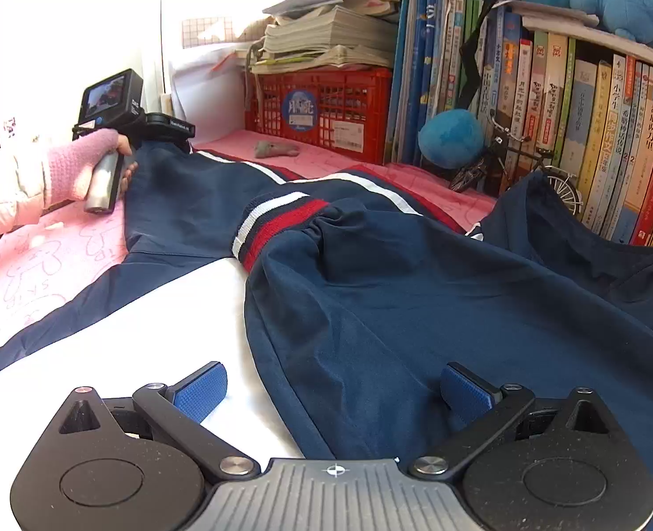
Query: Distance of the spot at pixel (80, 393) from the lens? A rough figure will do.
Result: I'd say 7 cm.
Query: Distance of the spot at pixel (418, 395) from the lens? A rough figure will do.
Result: I'd say 13 cm.
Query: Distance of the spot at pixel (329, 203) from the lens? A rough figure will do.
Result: I'd say 22 cm.
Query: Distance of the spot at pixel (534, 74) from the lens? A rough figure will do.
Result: I'd say 28 cm.
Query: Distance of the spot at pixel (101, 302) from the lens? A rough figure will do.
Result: I'd say 19 cm.
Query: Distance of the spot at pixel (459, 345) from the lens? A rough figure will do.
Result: I'd say 16 cm.
